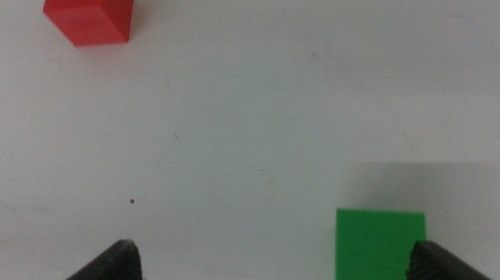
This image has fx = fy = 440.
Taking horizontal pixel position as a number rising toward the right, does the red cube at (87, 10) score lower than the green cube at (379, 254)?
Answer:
yes
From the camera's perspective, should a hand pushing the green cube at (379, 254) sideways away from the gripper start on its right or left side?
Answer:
left
